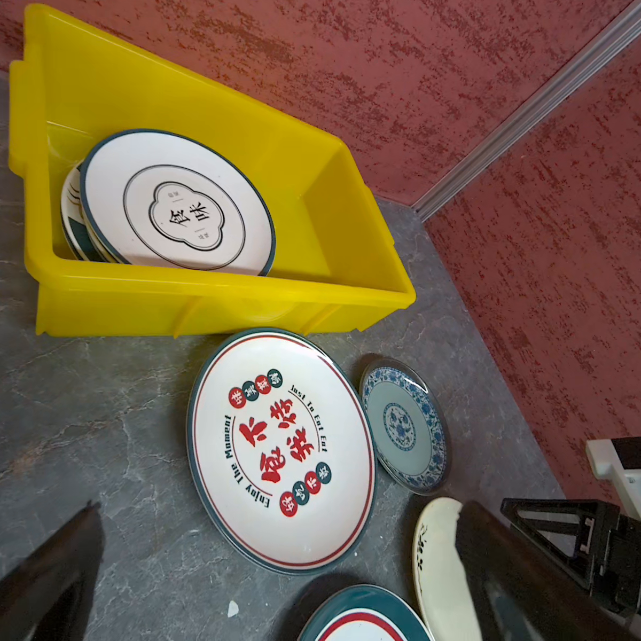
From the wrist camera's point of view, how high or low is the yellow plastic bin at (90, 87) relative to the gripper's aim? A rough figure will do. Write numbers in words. up: twelve centimetres
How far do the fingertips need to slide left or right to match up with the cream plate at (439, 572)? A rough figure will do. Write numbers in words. right: seventeen centimetres
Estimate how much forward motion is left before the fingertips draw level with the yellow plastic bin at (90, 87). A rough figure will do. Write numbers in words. thirty-three centimetres
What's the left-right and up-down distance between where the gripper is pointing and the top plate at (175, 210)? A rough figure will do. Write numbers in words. left: ten centimetres / up: two centimetres
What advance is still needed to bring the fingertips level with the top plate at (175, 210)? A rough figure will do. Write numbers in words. twenty-nine centimetres
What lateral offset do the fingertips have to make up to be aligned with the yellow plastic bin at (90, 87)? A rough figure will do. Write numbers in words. left: seventeen centimetres
